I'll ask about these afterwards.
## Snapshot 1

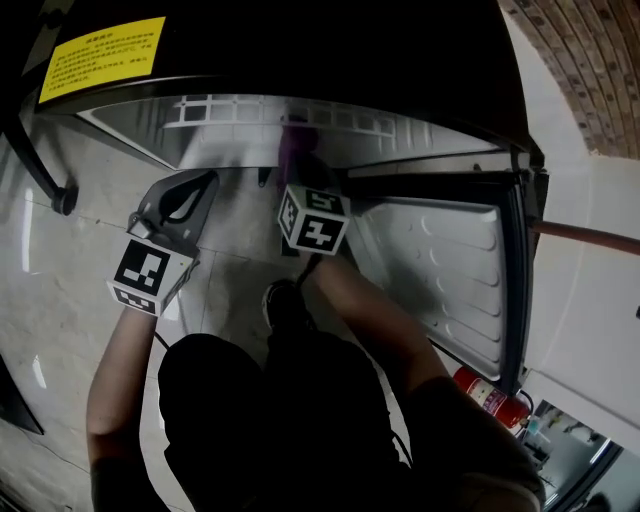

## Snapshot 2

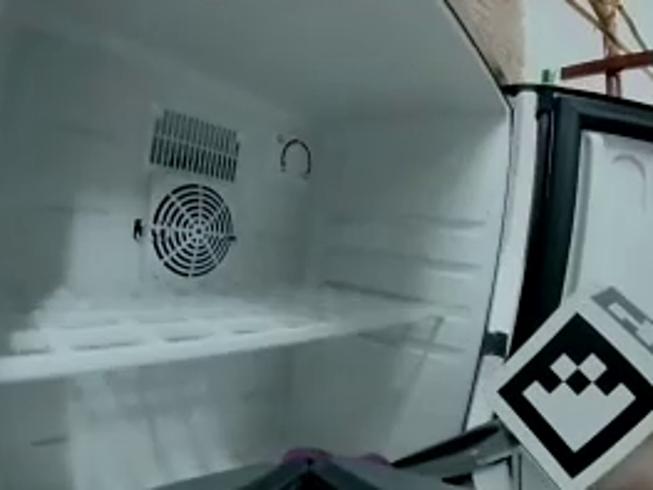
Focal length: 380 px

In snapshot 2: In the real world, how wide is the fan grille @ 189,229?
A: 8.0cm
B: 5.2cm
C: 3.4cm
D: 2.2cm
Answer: A: 8.0cm
